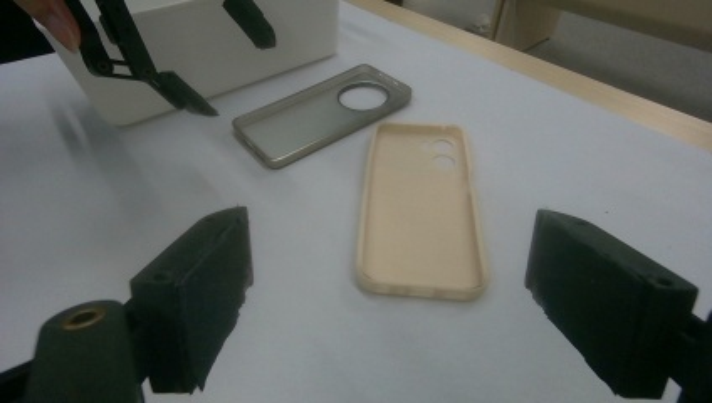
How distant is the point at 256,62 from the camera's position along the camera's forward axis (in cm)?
38.1

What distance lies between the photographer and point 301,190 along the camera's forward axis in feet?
0.935

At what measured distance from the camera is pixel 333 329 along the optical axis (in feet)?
0.682

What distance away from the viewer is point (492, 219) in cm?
26.2

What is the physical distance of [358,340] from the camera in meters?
0.203

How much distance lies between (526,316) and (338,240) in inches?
4.90

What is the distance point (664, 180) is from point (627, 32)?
2456 mm

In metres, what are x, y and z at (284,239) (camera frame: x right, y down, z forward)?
(-0.049, 0.026, 0.252)

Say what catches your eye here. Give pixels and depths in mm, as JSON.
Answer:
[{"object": "tan case", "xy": [425, 209], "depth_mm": 268}]

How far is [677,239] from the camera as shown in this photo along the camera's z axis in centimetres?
24.4

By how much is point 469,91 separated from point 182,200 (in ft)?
0.972

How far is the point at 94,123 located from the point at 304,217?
0.248 metres

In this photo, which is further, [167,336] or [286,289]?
[286,289]

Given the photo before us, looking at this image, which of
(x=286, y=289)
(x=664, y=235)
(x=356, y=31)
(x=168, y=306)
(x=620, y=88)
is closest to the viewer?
(x=168, y=306)

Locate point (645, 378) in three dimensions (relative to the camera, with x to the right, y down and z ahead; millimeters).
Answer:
(55, 34, 69)

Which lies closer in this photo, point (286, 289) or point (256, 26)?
point (286, 289)

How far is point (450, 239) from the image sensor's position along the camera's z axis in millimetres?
250

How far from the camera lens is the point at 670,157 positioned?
303 mm
